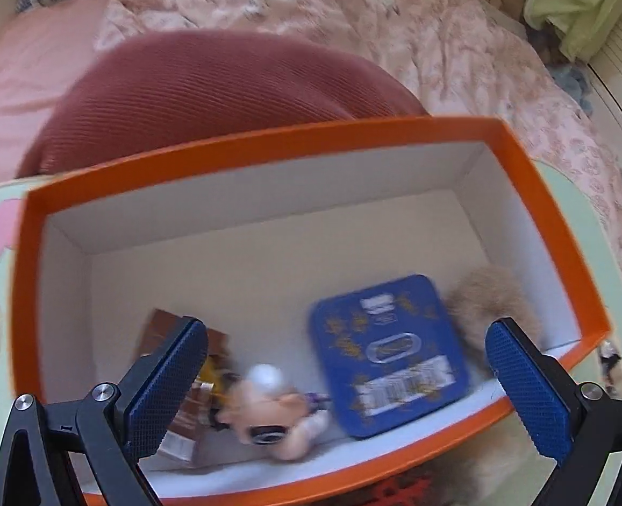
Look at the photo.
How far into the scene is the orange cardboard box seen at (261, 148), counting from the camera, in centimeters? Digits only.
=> 12.9
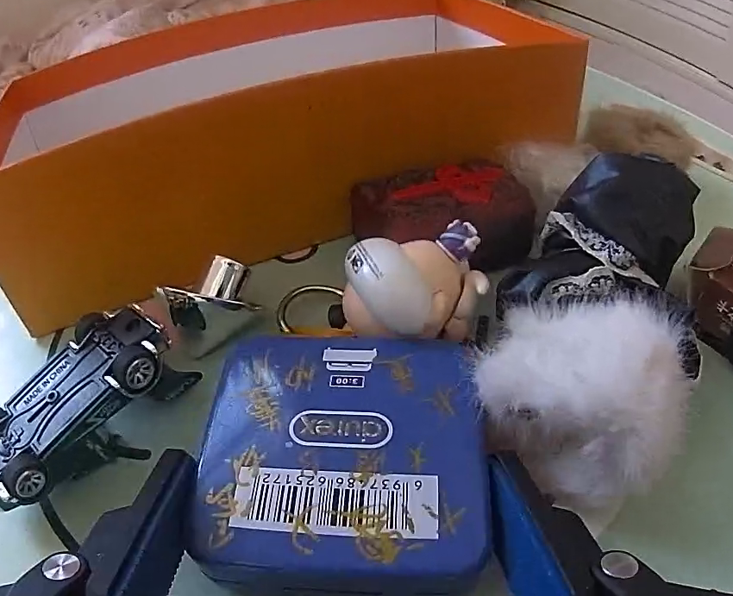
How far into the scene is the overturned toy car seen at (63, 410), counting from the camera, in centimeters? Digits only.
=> 11.7
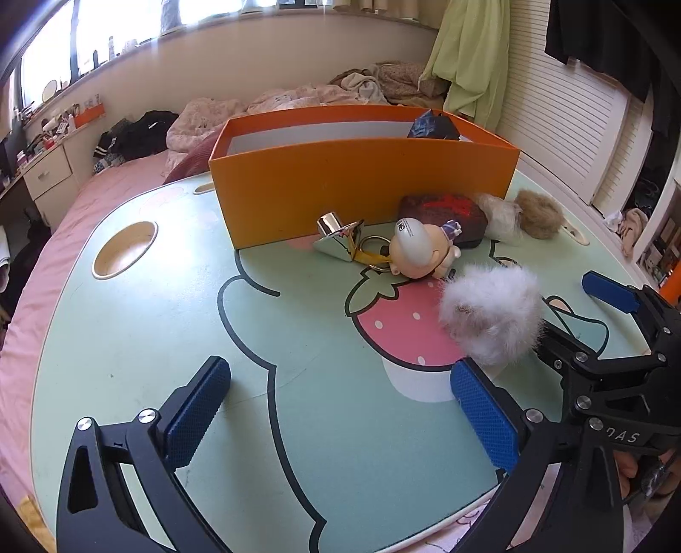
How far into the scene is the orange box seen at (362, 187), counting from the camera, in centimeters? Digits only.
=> 16.1
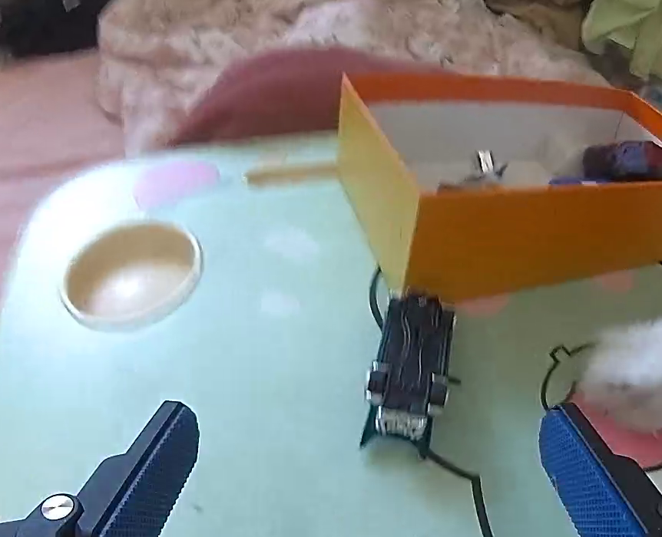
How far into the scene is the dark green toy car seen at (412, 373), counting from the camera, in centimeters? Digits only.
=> 16.9
